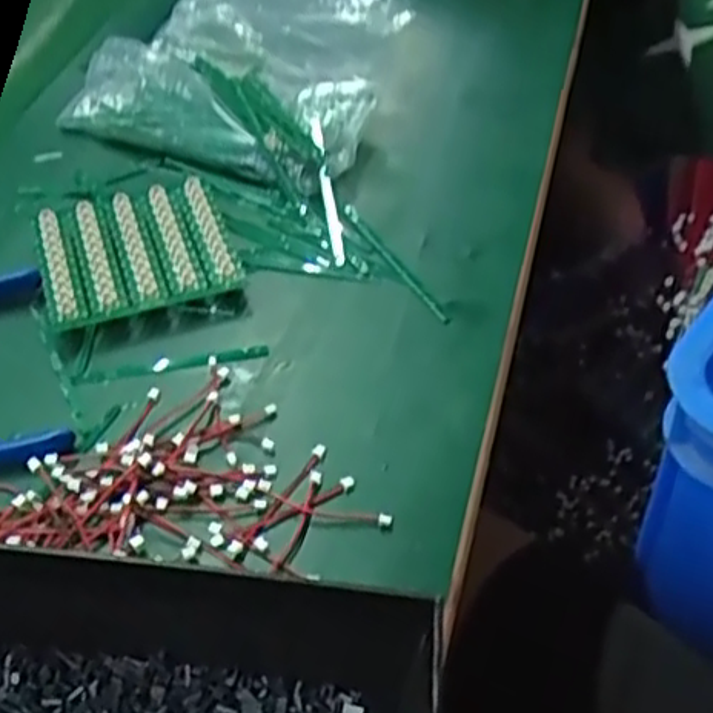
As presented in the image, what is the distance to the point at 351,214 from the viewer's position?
1.522 feet

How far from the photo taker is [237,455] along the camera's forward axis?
1.195ft

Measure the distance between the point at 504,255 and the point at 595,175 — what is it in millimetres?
734

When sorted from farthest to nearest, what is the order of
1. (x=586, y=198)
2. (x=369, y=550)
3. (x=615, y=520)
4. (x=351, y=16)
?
1. (x=586, y=198)
2. (x=615, y=520)
3. (x=351, y=16)
4. (x=369, y=550)

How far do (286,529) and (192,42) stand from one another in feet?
1.16

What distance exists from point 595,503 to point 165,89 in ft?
1.44

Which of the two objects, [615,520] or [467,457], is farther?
[615,520]

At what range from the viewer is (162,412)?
0.38 m

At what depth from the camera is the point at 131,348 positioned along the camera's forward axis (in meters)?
0.42

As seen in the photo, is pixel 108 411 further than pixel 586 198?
No

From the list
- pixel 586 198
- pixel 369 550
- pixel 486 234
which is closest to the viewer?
pixel 369 550

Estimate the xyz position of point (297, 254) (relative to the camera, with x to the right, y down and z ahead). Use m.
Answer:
(-0.029, -0.050, 0.450)

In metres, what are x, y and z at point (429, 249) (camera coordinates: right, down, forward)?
(0.035, -0.051, 0.445)

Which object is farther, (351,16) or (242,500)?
(351,16)

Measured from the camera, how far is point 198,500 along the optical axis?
0.35 m

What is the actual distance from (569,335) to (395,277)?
40.8 cm

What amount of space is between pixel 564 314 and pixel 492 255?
392 millimetres

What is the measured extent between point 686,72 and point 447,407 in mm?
785

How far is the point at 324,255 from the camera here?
450 mm

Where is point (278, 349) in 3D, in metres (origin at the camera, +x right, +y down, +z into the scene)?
(-0.034, -0.003, 0.406)

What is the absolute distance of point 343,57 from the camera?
51.5 centimetres

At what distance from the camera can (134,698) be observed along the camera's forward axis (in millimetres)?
261

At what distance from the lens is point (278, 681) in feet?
0.89
